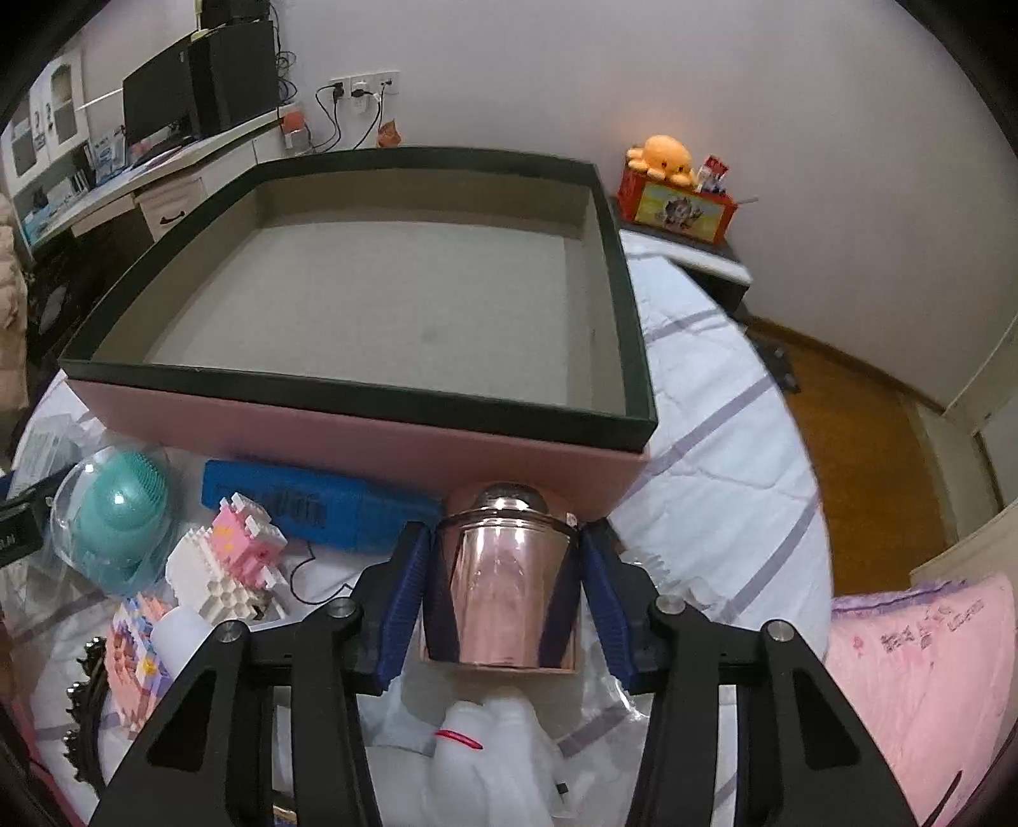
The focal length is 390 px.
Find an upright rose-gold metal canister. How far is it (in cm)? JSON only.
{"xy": [503, 592], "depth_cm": 9.1}
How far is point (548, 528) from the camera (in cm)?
10.1
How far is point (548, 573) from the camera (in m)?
0.096
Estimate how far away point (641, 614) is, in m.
0.075
